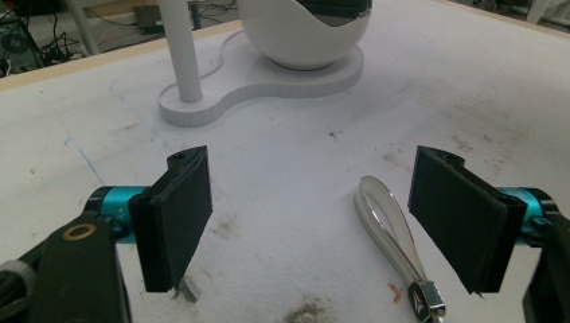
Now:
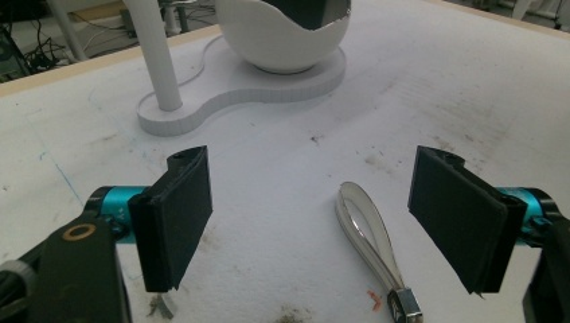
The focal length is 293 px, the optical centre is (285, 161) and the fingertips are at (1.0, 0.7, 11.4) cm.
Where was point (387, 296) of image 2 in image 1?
[408, 289]
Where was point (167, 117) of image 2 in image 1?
[188, 108]
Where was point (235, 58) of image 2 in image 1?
[255, 53]
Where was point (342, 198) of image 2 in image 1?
[362, 192]
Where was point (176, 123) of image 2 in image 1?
[197, 114]
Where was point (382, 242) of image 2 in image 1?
[402, 236]
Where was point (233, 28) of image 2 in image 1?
[255, 23]
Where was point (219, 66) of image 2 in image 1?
[238, 61]
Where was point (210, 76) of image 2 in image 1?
[229, 70]
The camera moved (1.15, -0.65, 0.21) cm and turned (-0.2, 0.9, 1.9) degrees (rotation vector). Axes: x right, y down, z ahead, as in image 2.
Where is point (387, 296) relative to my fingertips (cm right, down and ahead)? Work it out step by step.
Same point in image 1: (408, 289)
Lens distortion: small
Without the rotation = (408, 289) rotated by (0.2, -0.9, -1.9) degrees = (407, 283)
Disparity in x = 407 − 387 = 20 px
Pixels from centre = 407 − 285 = 122 px
Depth = (focal length × move right − pixels from centre × move ahead) ÷ disparity = (293 × 1.15 − 122 × 0.21) ÷ 20 = (336.95 − 25.62) ÷ 20 = 311.33 ÷ 20 = 15.6 cm
Right of the camera = (x − centre x) × depth ÷ focal length = (387 − 285) × 15.6 ÷ 293 = 5.4 cm
Down from the camera = (y − centre y) × depth ÷ focal length = (296 − 161) × 15.6 ÷ 293 = 7.2 cm
From the fingertips = (right, down, depth) − fingertips = (5.4, 7.2, 15.6) − (1.0, 0.7, 11.4) = (4.4, 6.5, 4.2) cm
Between the fingers? no
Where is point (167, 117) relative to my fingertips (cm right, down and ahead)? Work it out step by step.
Same point in image 1: (188, 108)
Lens distortion: small
Without the rotation = (188, 108) rotated by (0.2, -0.9, -1.9) degrees = (181, 110)
Disparity in x = 181 − 167 = 14 px
Pixels from centre = 181 − 285 = -104 px
Depth = (focal length × move right − pixels from centre × move ahead) ÷ disparity = (293 × 1.15 − (-104) × 0.21) ÷ 14 = (336.95 − (-21.84)) ÷ 14 = 358.79 ÷ 14 = 25.6 cm
Right of the camera = (x − centre x) × depth ÷ focal length = (167 − 285) × 25.6 ÷ 293 = -10.3 cm
Down from the camera = (y − centre y) × depth ÷ focal length = (117 − 161) × 25.6 ÷ 293 = -3.8 cm
From the fingertips = (right, down, depth) − fingertips = (-10.3, -3.8, 25.6) − (1.0, 0.7, 11.4) = (-11.3, -4.5, 14.2) cm
Between the fingers? no
